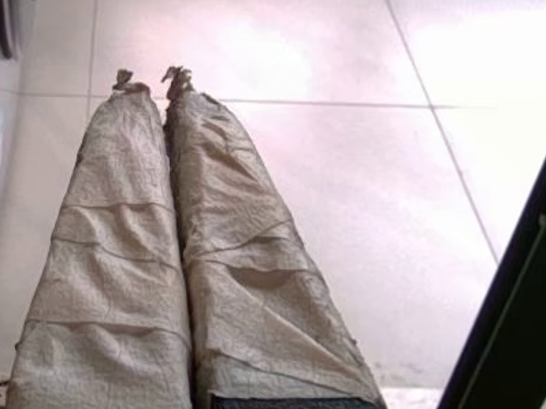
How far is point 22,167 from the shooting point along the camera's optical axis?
134.1 cm

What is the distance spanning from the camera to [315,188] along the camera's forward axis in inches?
55.12

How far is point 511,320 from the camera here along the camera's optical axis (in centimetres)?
85.7

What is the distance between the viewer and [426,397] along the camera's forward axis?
3.737ft

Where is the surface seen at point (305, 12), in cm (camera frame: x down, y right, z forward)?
(-37.0, 5.6, 175.5)

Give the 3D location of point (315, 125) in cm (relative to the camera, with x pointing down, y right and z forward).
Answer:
(-13.1, 6.2, 151.1)

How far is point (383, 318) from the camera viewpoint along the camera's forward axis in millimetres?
1234

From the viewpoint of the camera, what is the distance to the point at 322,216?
1.357 m

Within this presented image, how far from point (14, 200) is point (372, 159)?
0.568 metres

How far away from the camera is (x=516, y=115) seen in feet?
5.251

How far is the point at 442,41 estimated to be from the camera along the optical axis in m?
1.741

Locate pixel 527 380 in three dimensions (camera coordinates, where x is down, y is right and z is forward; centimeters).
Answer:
(16.7, 23.3, 92.1)

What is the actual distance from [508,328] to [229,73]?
84.3cm

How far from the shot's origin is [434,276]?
130.3 centimetres

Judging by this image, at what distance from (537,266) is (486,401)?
19.1cm
